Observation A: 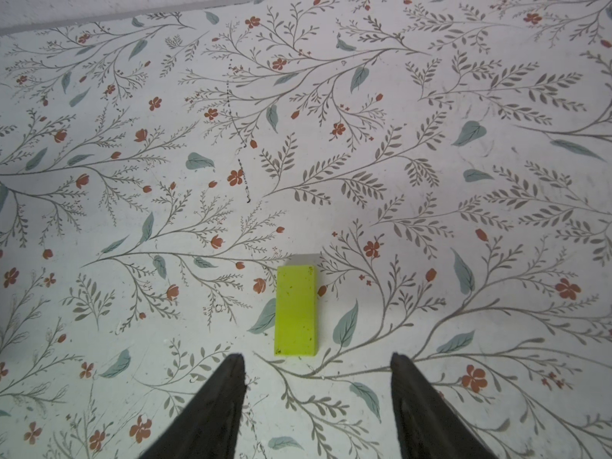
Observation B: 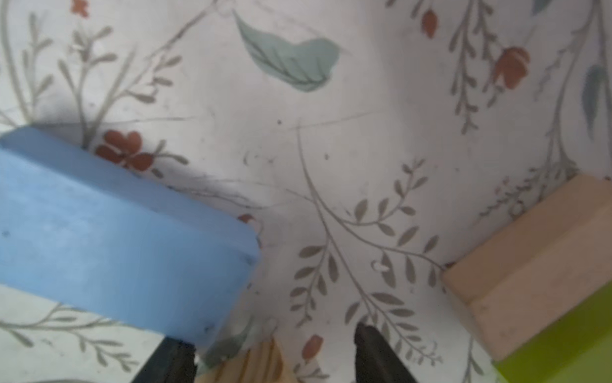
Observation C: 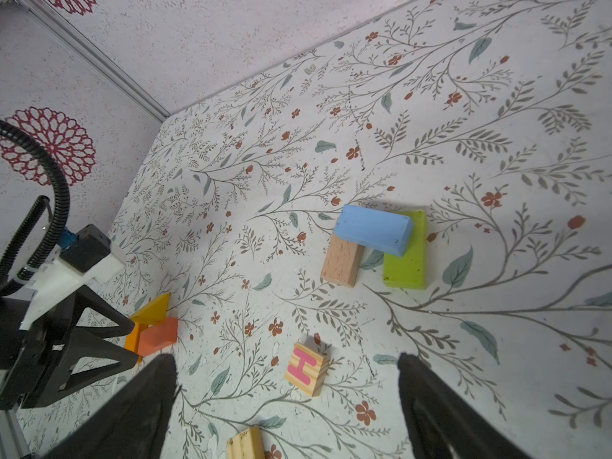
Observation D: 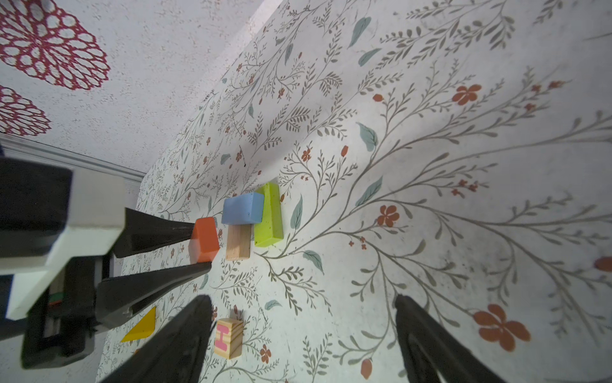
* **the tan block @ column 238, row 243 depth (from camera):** 9.7 in.
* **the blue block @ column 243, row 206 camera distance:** 9.0 in.
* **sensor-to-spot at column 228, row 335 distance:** 8.5 in.
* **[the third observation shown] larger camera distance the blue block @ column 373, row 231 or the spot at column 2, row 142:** The spot at column 2, row 142.
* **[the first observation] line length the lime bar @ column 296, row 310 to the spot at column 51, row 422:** 8.5 in.
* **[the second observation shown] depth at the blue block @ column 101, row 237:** 2.8 in.
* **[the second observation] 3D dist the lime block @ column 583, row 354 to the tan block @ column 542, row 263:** 1.9 in.
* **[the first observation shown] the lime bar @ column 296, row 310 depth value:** 7.5 in.
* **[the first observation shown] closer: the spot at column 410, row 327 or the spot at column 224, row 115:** The spot at column 410, row 327.
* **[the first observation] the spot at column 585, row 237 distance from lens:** 7.1 in.
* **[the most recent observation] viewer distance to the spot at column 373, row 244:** 6.2 in.
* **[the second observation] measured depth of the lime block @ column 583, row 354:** 5.2 in.
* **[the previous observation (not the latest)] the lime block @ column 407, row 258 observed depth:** 8.3 in.
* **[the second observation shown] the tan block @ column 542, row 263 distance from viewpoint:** 4.4 in.
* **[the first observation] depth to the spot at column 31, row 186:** 11.5 in.
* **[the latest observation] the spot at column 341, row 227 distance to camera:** 7.0 in.
